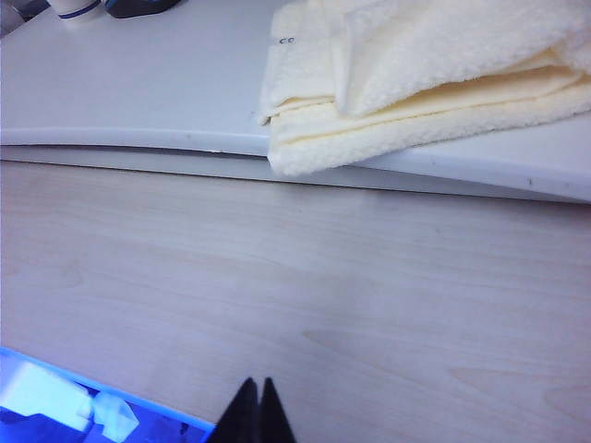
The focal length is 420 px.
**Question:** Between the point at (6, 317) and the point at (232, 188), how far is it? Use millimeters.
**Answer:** Roughly 187 mm.

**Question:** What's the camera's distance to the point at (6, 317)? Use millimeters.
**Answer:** About 303 mm.

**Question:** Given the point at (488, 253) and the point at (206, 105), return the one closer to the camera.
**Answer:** Should be the point at (488, 253).

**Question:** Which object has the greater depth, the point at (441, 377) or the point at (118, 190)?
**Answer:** The point at (118, 190) is farther.

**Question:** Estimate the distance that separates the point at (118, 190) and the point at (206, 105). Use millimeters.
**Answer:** Around 123 mm.

